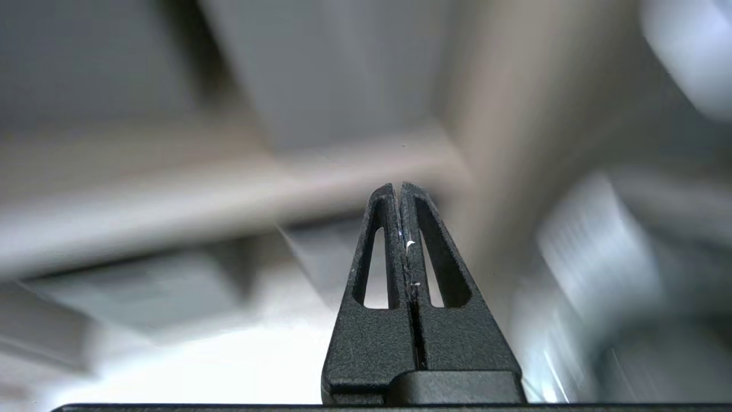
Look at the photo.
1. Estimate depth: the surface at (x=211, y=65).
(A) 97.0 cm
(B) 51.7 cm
B
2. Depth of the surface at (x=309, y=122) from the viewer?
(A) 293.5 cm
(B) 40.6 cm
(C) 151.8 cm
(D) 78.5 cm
B
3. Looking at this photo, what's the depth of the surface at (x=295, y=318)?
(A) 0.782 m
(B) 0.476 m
A
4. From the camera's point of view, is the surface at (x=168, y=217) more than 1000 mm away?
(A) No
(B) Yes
A
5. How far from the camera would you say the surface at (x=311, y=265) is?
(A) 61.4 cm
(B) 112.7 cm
A
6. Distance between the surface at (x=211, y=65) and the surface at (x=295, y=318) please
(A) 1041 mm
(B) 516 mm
B
